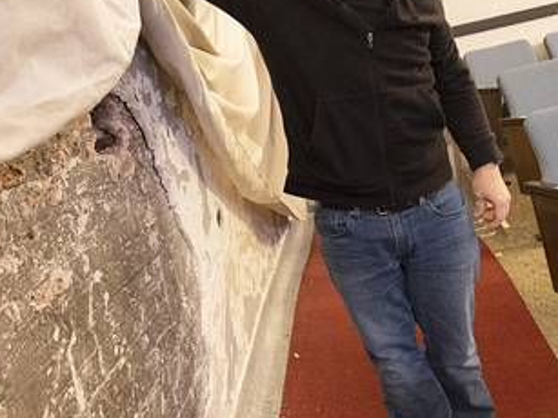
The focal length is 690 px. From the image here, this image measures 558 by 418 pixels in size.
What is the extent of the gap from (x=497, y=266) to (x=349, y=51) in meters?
2.36

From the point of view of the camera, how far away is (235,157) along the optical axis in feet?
7.17

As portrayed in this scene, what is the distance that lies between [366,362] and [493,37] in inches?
182

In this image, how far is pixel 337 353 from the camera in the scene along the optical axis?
118 inches

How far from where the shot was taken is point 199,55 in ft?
6.72

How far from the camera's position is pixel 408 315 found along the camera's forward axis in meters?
1.94

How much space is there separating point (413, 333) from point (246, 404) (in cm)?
74

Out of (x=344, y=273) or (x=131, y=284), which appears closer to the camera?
(x=131, y=284)

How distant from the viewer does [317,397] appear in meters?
2.68

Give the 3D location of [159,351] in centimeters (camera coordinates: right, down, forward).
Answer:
(-28, 33, 156)

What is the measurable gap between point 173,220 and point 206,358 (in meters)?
0.44

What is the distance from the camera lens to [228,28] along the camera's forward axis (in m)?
2.67

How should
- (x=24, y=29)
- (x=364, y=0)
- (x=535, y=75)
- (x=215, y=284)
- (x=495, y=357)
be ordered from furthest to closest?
1. (x=535, y=75)
2. (x=495, y=357)
3. (x=215, y=284)
4. (x=364, y=0)
5. (x=24, y=29)

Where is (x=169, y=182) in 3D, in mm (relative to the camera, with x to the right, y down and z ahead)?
(-297, -71, 1823)

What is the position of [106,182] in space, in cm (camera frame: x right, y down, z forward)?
(-37, -6, 141)

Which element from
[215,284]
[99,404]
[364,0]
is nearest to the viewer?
[99,404]

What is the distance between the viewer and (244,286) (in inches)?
109

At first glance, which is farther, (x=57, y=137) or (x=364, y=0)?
(x=364, y=0)

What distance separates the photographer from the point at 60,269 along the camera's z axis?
1142mm

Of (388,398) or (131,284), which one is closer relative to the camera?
(131,284)

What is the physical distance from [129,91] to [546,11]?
5837mm

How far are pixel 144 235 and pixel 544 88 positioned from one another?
11.0 ft

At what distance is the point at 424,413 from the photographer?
199 cm
